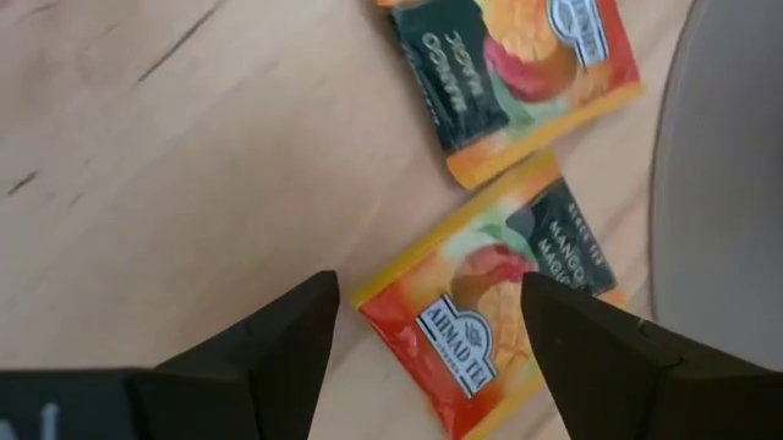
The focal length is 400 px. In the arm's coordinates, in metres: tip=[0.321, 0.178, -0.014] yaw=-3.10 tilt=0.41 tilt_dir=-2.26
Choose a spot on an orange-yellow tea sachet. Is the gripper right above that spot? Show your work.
Orange-yellow tea sachet: pixel (438, 306)
Where the gripper would land: (431, 292)
Offset right in the image ≈ -0.001 m
Offset up in the image ≈ -0.002 m
Image right, in the arm's axes = (cos(yaw), sin(yaw)) = (cos(-3.10), sin(-3.10)) = (-0.999, -0.042)
Image up, in the arm's axes = (-sin(yaw), cos(yaw)) = (0.042, -0.999)
Move = offset right × image right + offset up × image up = -0.001 × (-0.999, -0.042) + (-0.002) × (0.042, -0.999) = (0.001, 0.002) m
New position = tip + move = (0.321, 0.178) + (0.001, 0.002) = (0.322, 0.180) m
Length of the move = √(0.001² + 0.002²) = 0.002 m
Lined up (within 0.02 m)? 0.002 < 0.02, so yes
